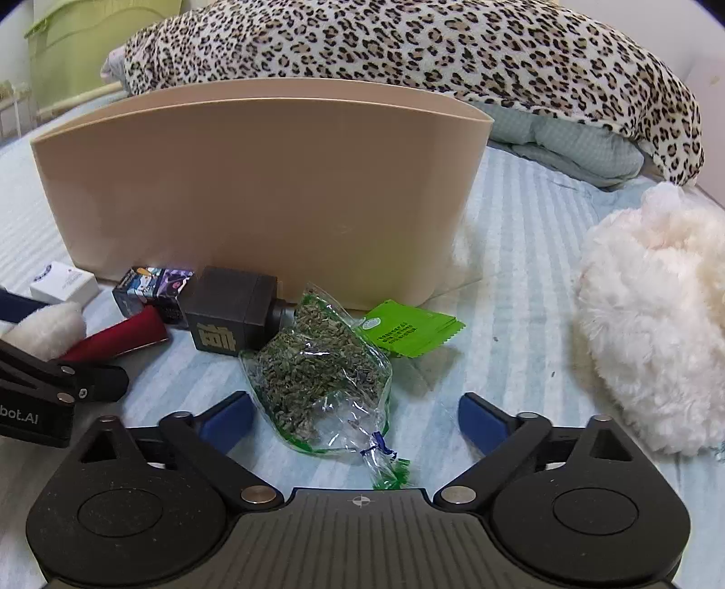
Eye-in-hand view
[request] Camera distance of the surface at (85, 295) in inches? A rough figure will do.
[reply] 7
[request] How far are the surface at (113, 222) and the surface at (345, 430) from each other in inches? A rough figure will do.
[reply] 7
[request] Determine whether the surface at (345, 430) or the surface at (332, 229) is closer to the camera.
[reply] surface at (345, 430)
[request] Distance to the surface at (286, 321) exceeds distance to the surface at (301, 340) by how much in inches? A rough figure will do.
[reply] 1
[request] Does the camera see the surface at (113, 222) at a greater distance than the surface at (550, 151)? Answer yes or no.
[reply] no
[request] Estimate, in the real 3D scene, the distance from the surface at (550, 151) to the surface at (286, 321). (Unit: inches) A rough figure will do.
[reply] 26
